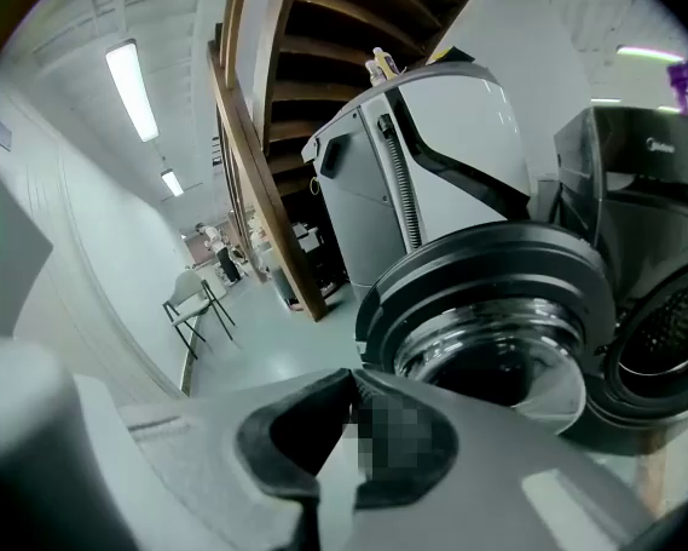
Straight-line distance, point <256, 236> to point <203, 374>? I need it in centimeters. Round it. 130 cm.
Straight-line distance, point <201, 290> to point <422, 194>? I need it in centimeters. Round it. 203 cm.
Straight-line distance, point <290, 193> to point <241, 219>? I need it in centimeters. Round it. 105 cm.
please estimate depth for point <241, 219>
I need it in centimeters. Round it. 214 cm.
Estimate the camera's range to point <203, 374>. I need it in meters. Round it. 1.26 m.
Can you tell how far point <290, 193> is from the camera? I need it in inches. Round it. 60 in.
